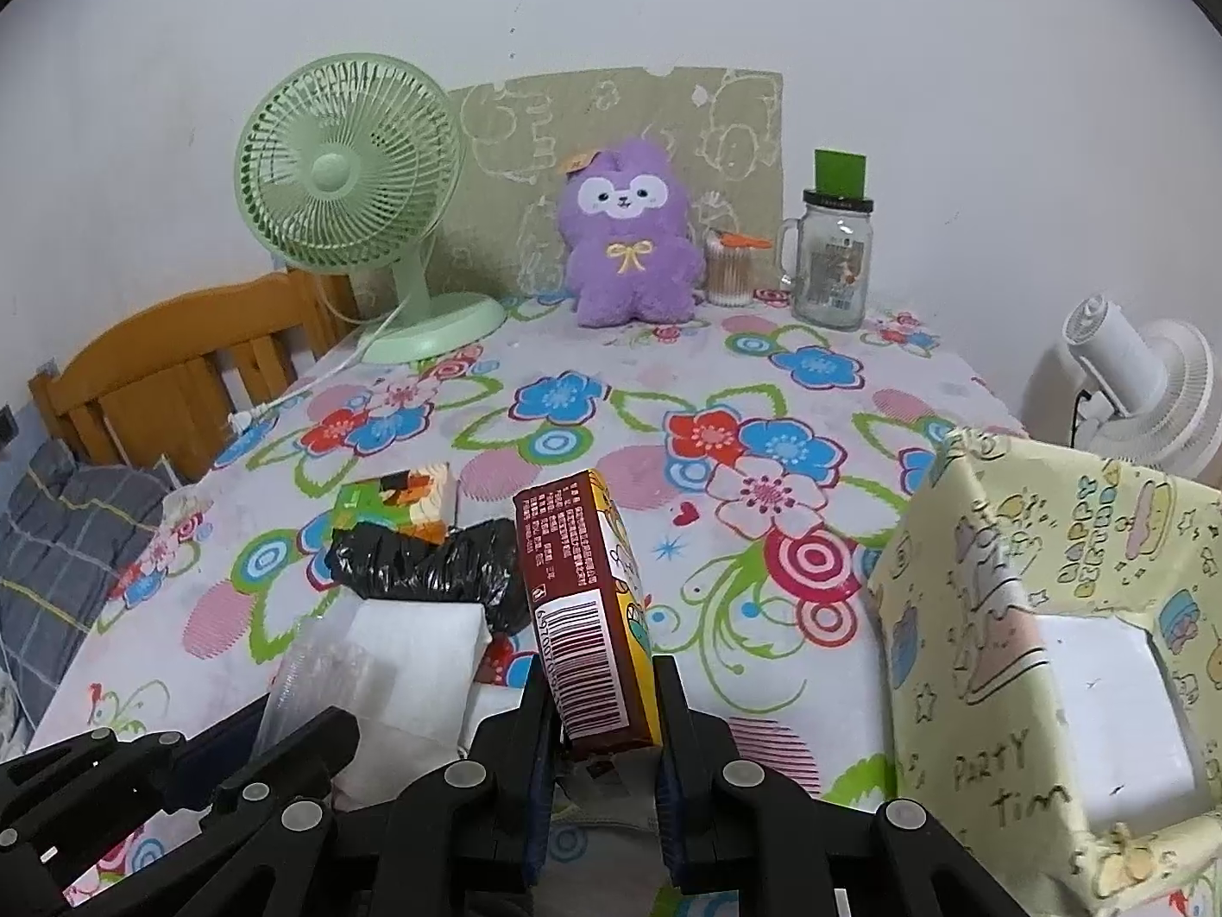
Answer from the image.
Standing equally far from each, which of the purple plush toy or the barcode would call for the shorter focal length to fill the shot? The purple plush toy.
If the yellow cartoon-print fabric box at 1015,528 were pushed to the left in the image, would it end up nearer the photo's centre? Yes.
Held at the same distance in front of a wrist camera, which would block less of the view, the purple plush toy or the barcode? The barcode.
If a depth map placed the purple plush toy at the distance where the barcode really is, would the mapped distance for the purple plush toy be too high or too low? Too low.
